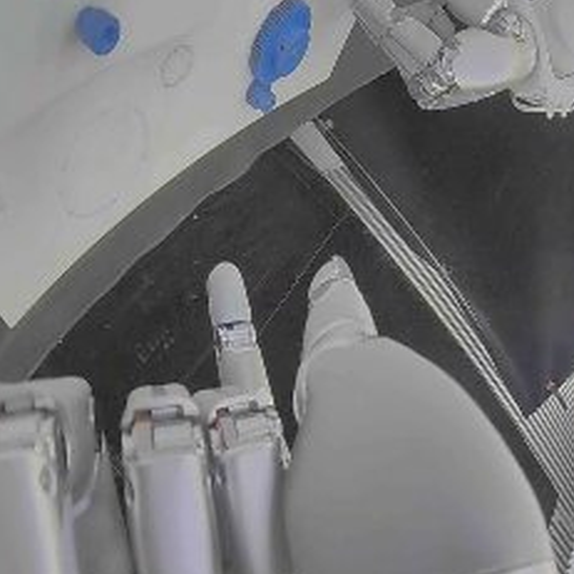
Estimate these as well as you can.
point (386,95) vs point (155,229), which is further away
point (386,95)
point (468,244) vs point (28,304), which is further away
point (468,244)
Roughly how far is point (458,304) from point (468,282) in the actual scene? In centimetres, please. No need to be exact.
7
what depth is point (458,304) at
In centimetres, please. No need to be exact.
104
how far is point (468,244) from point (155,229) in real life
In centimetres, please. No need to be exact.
99
